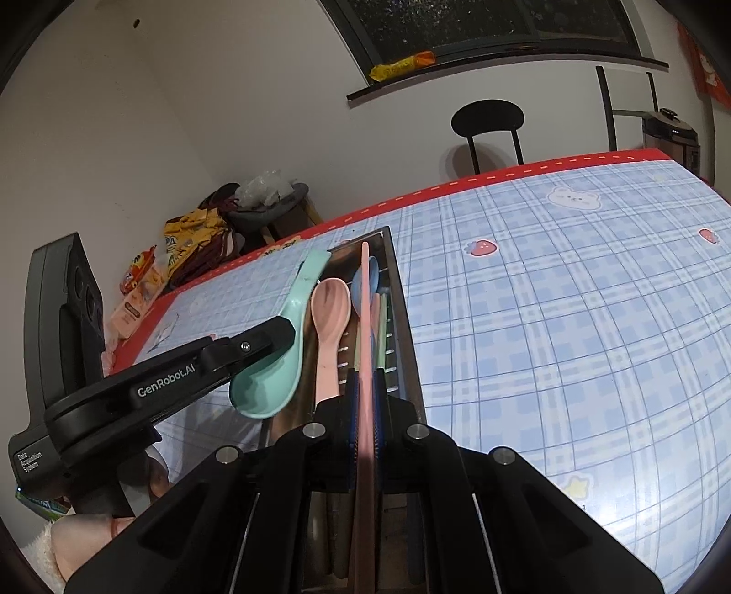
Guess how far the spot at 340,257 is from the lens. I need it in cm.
~27.5 centimetres
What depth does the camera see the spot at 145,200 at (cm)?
~80.3 centimetres
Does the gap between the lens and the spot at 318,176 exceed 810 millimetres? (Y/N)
Y
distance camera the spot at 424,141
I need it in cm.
~93.7 centimetres
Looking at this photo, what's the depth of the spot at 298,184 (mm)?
~1021 millimetres
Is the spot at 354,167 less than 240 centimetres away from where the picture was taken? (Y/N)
Y
